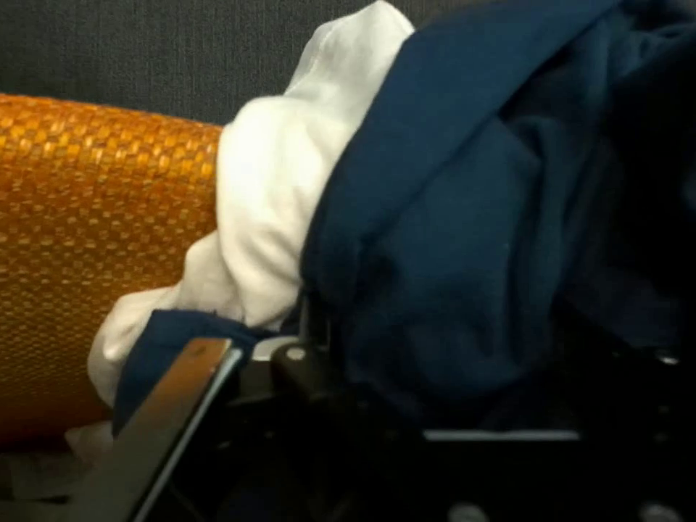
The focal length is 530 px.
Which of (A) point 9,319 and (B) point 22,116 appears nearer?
(B) point 22,116

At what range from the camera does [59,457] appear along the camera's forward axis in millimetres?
405

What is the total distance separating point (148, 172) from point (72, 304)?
0.199ft

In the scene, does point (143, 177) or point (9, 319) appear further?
point (9, 319)

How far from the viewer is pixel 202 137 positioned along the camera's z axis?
15.8 cm

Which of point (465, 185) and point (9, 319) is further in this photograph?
point (9, 319)

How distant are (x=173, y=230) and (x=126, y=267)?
0.022m

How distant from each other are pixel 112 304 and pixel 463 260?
122 millimetres

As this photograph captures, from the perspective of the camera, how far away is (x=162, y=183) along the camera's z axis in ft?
0.504

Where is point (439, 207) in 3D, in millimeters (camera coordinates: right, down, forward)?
(22, -13, 130)

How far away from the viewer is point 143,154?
0.495 feet

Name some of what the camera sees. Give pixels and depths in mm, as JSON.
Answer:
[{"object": "navy cloth", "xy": [454, 239], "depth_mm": 128}]

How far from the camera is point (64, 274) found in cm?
16.7

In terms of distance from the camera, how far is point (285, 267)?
0.147 meters

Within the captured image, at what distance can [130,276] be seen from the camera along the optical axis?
0.567 ft

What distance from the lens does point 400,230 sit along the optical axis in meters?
0.129

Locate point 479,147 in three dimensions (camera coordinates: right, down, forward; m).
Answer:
(0.033, -0.028, 0.134)

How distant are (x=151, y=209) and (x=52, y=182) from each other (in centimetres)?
2.6
